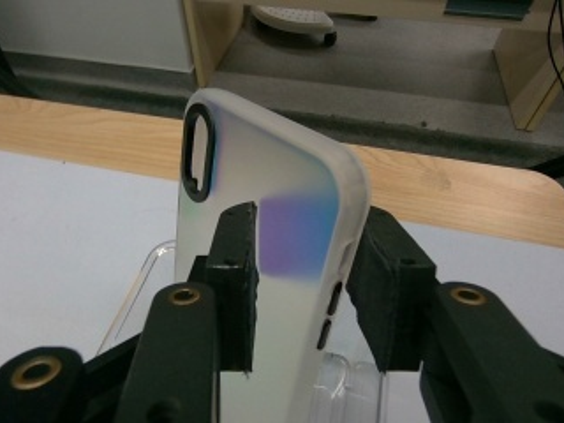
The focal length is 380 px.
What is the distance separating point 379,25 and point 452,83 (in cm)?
52.4

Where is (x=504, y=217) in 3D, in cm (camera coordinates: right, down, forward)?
(16.9, 0.5, 29.6)

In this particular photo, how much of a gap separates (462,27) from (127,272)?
2.050m

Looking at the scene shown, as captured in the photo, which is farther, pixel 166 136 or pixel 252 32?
pixel 252 32

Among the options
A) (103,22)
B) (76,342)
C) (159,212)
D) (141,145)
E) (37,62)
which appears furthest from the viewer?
(37,62)

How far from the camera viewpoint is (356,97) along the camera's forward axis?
4.737 ft

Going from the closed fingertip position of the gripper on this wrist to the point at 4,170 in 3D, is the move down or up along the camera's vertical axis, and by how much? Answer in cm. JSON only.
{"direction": "up", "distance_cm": 3.9}

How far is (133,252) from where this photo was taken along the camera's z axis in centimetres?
24.5

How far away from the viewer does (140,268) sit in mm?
238

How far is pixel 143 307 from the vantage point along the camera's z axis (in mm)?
221

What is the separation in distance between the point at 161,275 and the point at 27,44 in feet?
5.537

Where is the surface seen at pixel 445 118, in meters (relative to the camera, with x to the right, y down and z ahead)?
(0.575, -0.328, 1.370)

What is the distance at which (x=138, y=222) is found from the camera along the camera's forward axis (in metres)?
0.261

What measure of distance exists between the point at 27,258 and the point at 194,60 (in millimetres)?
1293

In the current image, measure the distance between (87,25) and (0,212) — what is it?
1359 mm

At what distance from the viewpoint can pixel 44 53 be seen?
147.8 centimetres

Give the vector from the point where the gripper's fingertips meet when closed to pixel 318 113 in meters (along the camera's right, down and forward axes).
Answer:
(0.123, -0.359, 1.270)

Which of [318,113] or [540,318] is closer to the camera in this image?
[540,318]

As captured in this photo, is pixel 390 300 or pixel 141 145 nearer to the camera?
pixel 390 300

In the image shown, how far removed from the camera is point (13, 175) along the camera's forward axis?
11.36 inches

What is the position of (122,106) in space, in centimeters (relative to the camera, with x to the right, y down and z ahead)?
(-59.4, -39.0, 139.8)

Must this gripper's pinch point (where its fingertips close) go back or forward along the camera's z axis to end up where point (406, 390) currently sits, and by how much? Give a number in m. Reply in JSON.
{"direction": "forward", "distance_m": 0.081}

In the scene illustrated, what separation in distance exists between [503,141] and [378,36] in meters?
0.781

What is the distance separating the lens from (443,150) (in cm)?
126.9

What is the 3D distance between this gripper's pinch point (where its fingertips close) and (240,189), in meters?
0.022

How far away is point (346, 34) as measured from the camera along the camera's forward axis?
5.767ft

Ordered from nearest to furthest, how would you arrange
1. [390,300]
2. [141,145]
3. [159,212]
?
[390,300] → [159,212] → [141,145]
